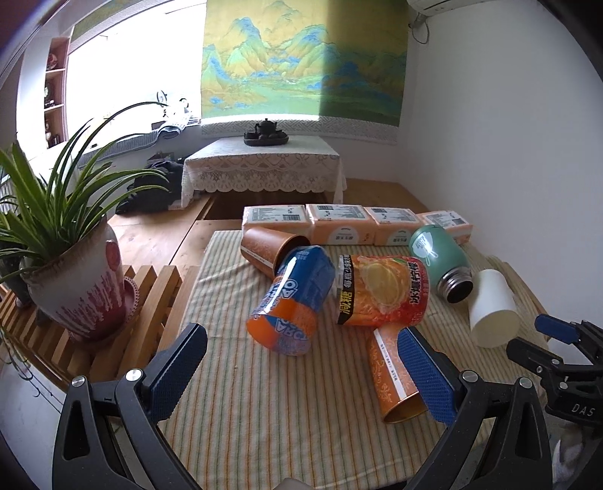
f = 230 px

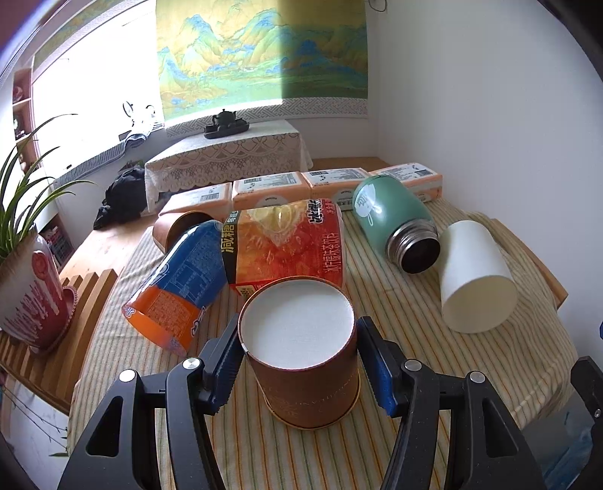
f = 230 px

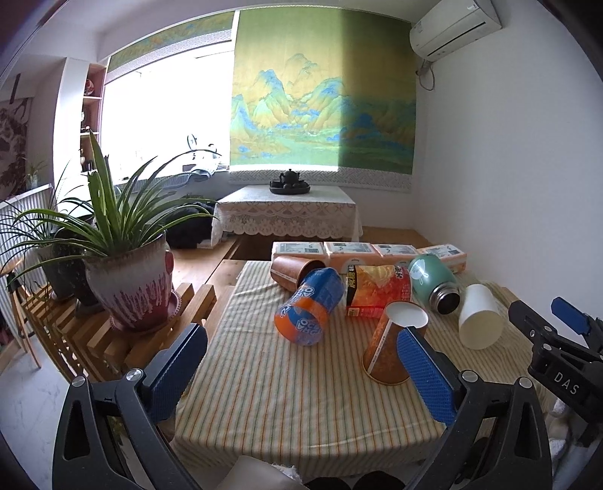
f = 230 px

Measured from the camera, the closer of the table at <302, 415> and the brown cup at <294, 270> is the table.
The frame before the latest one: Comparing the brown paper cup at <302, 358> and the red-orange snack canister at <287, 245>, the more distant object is the red-orange snack canister.
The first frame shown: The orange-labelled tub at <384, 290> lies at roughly 22 centimeters from the camera.
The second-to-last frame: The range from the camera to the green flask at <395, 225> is 21 centimeters.
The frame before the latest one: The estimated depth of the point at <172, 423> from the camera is 4 centimeters.
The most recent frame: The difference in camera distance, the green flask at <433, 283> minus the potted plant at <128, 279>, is 9 centimeters.
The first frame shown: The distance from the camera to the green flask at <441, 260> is 29 centimeters.
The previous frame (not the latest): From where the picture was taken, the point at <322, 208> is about 18 centimeters away.
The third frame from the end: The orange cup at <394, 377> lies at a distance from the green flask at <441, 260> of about 20 centimeters.
